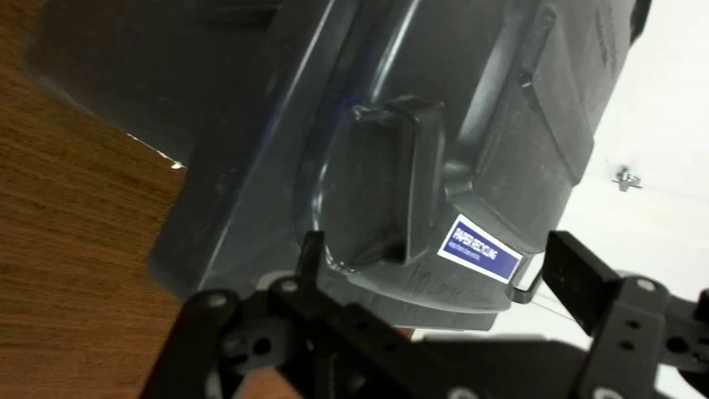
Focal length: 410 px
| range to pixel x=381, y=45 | 21.9 cm |
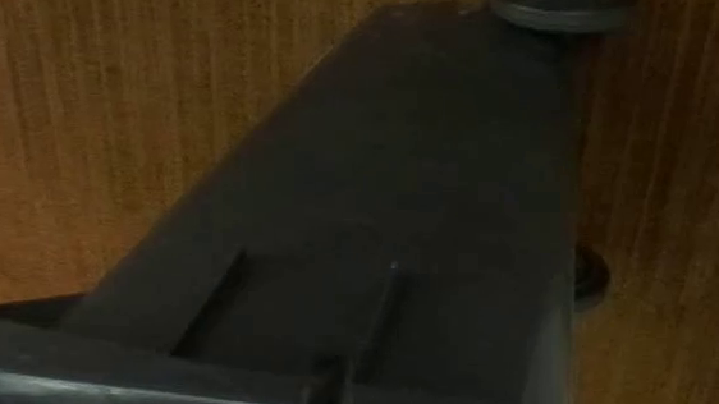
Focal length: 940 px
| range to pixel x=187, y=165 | 189.6 cm |
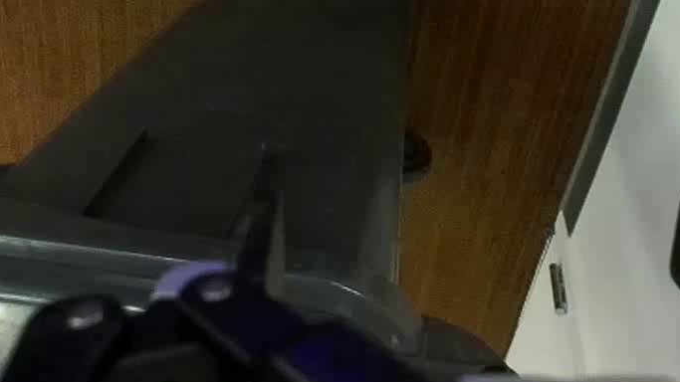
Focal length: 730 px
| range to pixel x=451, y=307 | 188.6 cm |
